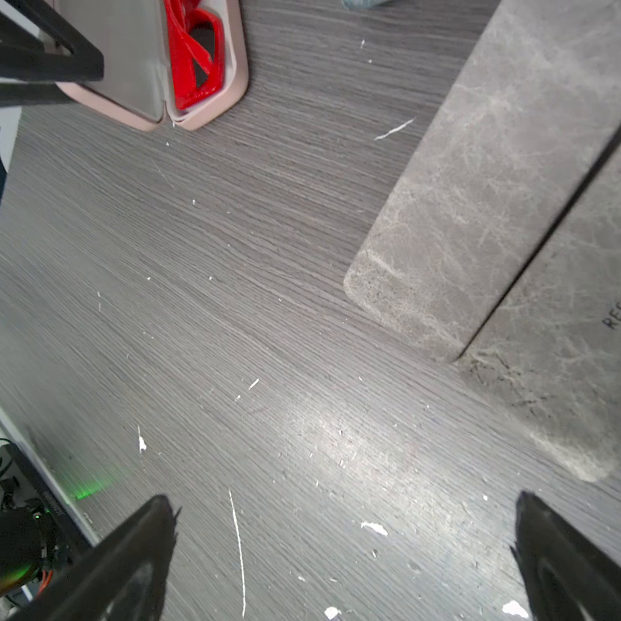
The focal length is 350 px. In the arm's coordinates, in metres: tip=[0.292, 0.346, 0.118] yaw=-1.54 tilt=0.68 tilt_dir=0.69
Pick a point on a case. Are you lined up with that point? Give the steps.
Case: pixel (227, 102)
Spot straight below the gripper: (441, 425)
Offset right in the image: about -0.141 m
Offset up in the image: about 0.193 m
Image right, in the arm's axes = (cos(yaw), sin(yaw)) = (cos(-1.54), sin(-1.54)) = (0.031, -1.000)
Image up, in the arm's axes = (-sin(yaw), cos(yaw)) = (1.000, 0.031)
Move = offset right * image right + offset up * image up = -0.141 * (0.031, -1.000) + 0.193 * (1.000, 0.031) = (0.189, 0.147) m
Goal = tip + move = (0.292, 0.346) + (0.189, 0.147) = (0.481, 0.493) m
Distance to move = sqrt(0.189^2 + 0.147^2) = 0.239 m
Lined up (within 0.02 m)? 0.239 >= 0.02, so no
